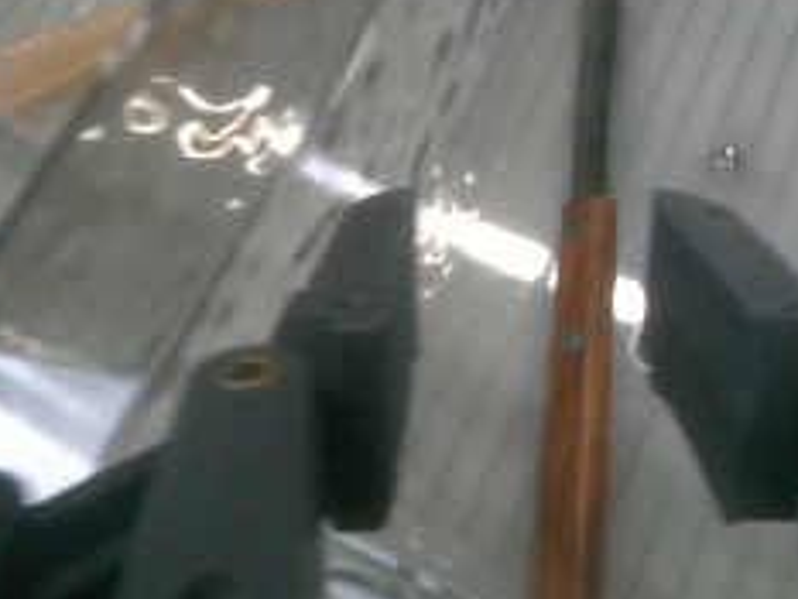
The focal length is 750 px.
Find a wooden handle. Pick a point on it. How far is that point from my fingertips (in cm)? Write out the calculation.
Where the fingertips would meet: pixel (523, 242), depth ~ 11.2 cm
Wooden handle: pixel (580, 385), depth ~ 18.2 cm
Ahead = object depth - fingertip depth = 18.2 - 11.2 = 7.0 cm
Right of the fingertips ~ 1.9 cm
Down from the fingertips ~ 3.9 cm
Total distance = sqrt(ahead**2 + right**2 + down**2) = sqrt(7.0**2 + 1.9**2 + 3.9**2) = 8.2 cm
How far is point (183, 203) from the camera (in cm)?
18.5
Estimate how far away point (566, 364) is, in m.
0.19
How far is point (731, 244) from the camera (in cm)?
8.6
